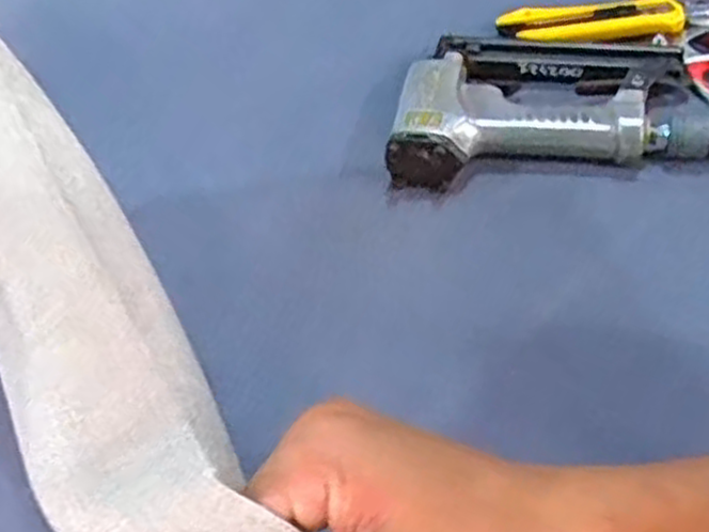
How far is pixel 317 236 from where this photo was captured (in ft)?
1.847

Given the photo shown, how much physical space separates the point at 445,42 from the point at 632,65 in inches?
5.42

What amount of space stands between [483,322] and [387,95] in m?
0.197

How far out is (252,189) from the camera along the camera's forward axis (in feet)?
1.973

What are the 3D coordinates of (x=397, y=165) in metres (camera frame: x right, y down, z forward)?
(0.031, -0.067, 0.553)

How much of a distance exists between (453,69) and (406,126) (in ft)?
0.215

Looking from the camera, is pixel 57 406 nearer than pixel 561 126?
Yes

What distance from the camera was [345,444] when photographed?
0.777 ft

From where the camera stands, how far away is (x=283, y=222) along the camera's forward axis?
1.897 feet

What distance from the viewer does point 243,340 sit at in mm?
529

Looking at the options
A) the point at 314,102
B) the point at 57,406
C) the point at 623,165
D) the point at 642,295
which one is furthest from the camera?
the point at 314,102

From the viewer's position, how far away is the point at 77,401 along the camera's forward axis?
273mm

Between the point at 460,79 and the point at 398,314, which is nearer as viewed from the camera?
the point at 398,314

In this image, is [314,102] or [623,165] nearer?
[623,165]

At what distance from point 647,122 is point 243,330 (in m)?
0.295

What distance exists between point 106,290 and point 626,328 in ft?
0.984

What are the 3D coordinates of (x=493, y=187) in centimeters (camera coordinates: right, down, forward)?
(9.5, -5.3, 54.5)

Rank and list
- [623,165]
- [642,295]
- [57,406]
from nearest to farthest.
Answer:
[57,406], [642,295], [623,165]

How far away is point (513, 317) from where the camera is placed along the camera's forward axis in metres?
0.490

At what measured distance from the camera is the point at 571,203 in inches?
20.55

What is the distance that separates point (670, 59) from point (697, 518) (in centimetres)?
39.6

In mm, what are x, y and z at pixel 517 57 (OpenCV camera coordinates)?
(121, -152, 595)

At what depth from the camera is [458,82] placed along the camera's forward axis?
0.572m
